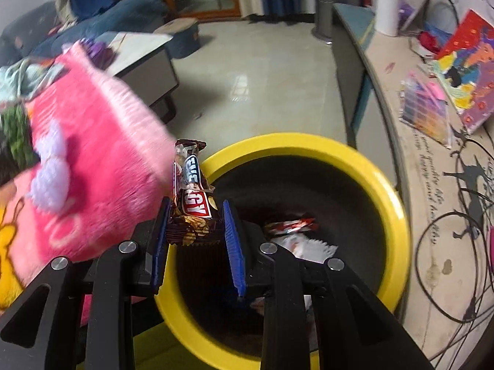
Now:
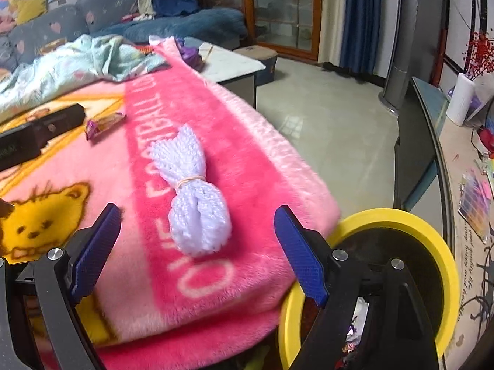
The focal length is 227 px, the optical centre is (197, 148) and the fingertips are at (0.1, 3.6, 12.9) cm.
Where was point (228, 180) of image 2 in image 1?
[86, 151]
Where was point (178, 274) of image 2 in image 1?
[50, 232]
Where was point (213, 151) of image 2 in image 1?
[81, 131]
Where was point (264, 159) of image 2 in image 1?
[113, 124]
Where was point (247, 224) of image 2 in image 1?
[91, 182]
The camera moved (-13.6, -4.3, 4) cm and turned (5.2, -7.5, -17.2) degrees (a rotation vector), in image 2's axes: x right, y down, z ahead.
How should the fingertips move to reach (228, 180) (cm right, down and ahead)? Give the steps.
In image 1: (86, 151)
Lens distortion: too large to triangulate
Estimated depth ≈ 23.6 cm
Right of the camera = (x - centre x) × depth / focal length = (228 - 197) × 23.6 / 227 = 3.2 cm
Down from the camera = (y - centre y) × depth / focal length = (180 - 148) × 23.6 / 227 = 3.3 cm
Offset = (right, down, depth) - fingertips = (3.2, 3.3, 23.6) - (0.1, 3.6, 12.9) = (3.1, -0.3, 10.7) cm
If I closed now, would that point be between the fingertips? no
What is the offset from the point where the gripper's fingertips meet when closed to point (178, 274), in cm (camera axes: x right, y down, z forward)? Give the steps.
In image 1: (50, 232)
Lens distortion: too large to triangulate
Estimated depth ≈ 16.3 cm
Right of the camera ≈ -1.5 cm
Down from the camera ≈ 10.2 cm
Offset = (right, down, depth) - fingertips = (-1.5, 10.2, 16.3) - (0.1, 3.6, 12.9) = (-1.6, 6.6, 3.4) cm
If I closed now, would that point be between the fingertips? no
